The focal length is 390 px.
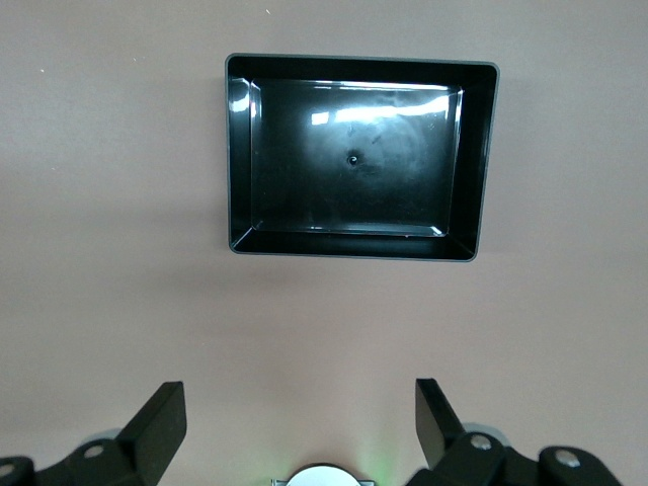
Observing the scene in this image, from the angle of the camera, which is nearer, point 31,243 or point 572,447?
point 31,243

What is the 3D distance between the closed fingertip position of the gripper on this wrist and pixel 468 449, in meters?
0.079

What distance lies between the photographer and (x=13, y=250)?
617 mm

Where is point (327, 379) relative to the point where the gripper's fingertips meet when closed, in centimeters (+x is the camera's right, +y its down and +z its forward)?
(1.2, 16.5, 49.1)

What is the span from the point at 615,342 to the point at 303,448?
54.9 cm

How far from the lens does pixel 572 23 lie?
20.43 inches

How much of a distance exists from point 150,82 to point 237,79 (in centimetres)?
15.3

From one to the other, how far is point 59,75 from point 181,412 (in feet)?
1.985

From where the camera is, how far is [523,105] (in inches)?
21.46

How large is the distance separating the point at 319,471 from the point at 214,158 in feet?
1.854

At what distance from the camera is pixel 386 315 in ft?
2.051

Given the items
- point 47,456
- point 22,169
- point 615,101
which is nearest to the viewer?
point 615,101

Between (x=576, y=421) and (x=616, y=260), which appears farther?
(x=576, y=421)

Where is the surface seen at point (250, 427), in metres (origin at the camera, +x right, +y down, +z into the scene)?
(-0.133, 0.321, 0.682)

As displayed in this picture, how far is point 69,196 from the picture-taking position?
0.594m

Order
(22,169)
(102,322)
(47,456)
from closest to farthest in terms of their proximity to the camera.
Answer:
(22,169) → (102,322) → (47,456)

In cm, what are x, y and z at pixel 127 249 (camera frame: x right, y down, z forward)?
(-31.3, 0.8, 61.2)

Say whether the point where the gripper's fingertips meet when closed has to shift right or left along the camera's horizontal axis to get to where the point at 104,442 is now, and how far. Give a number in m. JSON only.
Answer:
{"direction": "left", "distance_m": 0.051}

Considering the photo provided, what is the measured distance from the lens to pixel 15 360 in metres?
0.665

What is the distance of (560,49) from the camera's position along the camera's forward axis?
527 mm

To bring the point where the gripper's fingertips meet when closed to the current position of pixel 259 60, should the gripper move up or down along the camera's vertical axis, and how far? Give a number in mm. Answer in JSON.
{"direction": "up", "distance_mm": 279}

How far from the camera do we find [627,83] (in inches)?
21.02

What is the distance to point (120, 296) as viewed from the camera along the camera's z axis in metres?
0.631

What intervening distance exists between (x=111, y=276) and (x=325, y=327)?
352mm

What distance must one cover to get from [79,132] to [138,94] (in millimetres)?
107

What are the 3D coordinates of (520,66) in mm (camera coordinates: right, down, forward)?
(267, -245, 533)

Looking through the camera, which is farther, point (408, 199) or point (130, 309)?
point (130, 309)
